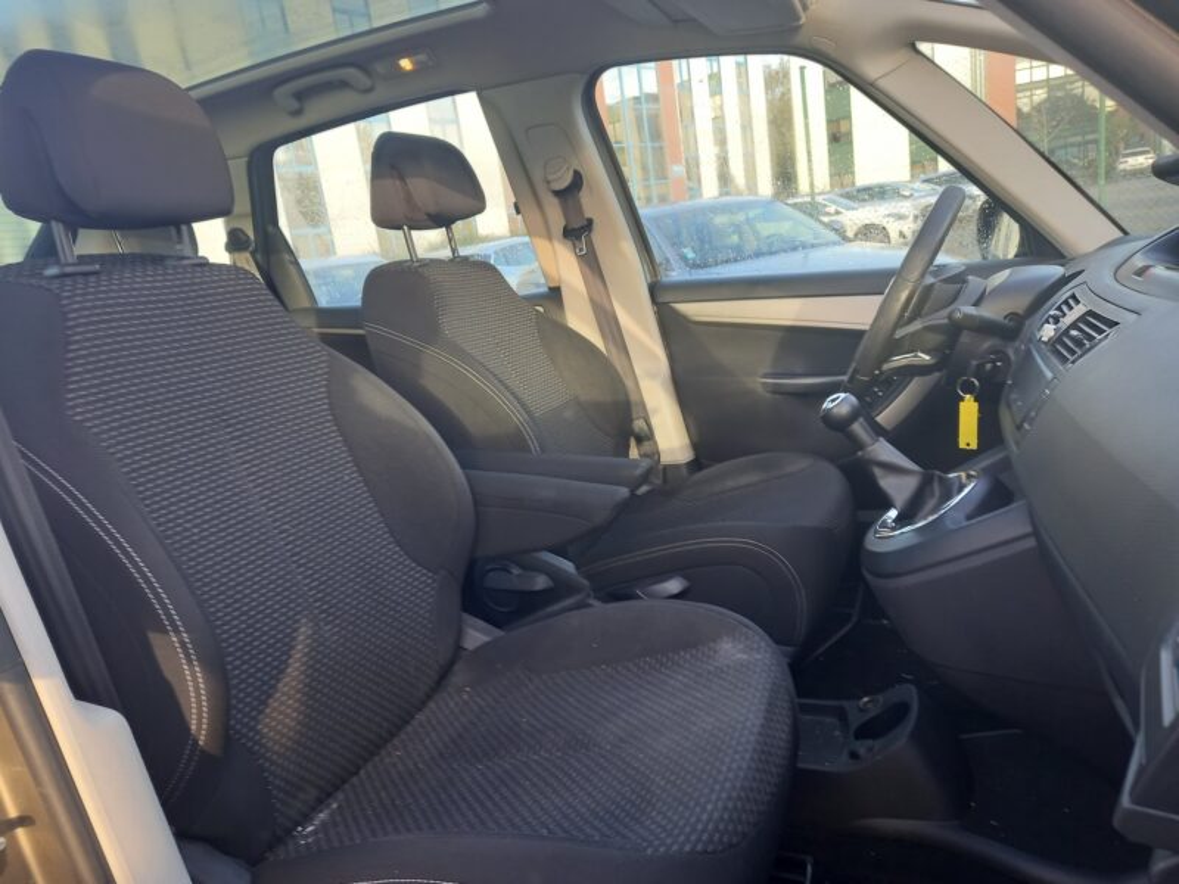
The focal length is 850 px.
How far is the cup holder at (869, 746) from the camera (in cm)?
121.0
